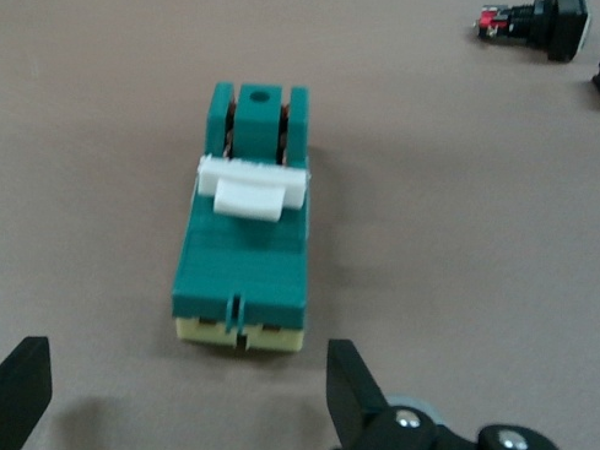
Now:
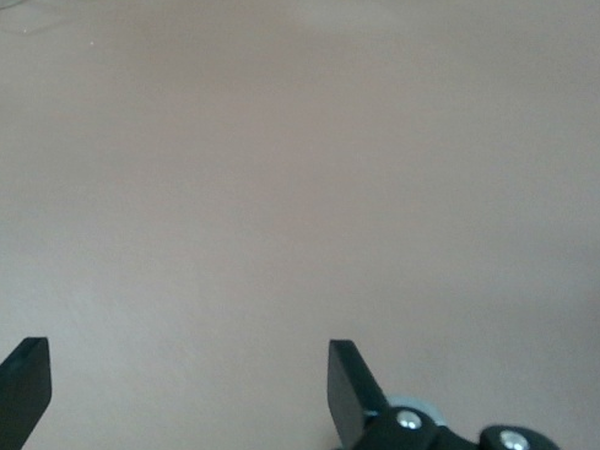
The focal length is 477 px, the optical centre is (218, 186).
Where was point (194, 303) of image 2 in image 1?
[22, 77]
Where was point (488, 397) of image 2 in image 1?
[380, 101]
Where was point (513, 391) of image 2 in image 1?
[403, 95]
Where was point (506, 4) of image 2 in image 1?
out of view
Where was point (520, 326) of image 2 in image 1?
[397, 57]
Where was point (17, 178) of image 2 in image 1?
out of view
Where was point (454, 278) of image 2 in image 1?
[325, 37]
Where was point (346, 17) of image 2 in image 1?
out of view
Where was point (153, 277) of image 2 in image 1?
out of view
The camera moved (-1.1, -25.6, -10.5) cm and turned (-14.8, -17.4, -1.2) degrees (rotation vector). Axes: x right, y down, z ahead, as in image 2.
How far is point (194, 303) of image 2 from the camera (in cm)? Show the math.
Same point in image 1: (22, 77)
Lens distortion: small
With the camera's turn undone = (22, 77) rotated by (14.8, 17.4, 1.2) degrees = (171, -53)
Parallax in y = -53 - 303 = -356 px
Pixels from centre = -53 - 186 = -239 px
Depth = (focal length · move down - pixels from centre · move ahead) / parallax = (477 · (-25.6) - (-239) · (-10.5)) / (-356) = (-12211.2 - 2509.5) / (-356) = -14720.7 / (-356) = 41.4 cm
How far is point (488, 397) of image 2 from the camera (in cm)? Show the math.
Same point in image 1: (380, 101)
Lens distortion: small
With the camera's turn undone = (380, 101) rotated by (14.8, 17.4, 1.2) degrees = (598, -60)
Parallax in y = -60 - 397 = -457 px
Pixels from centre = -60 - 186 = -246 px
Depth = (focal length · move down - pixels from centre · move ahead) / parallax = (477 · (-25.6) - (-246) · (-10.5)) / (-457) = (-12211.2 - 2583) / (-457) = -14794.2 / (-457) = 32.4 cm
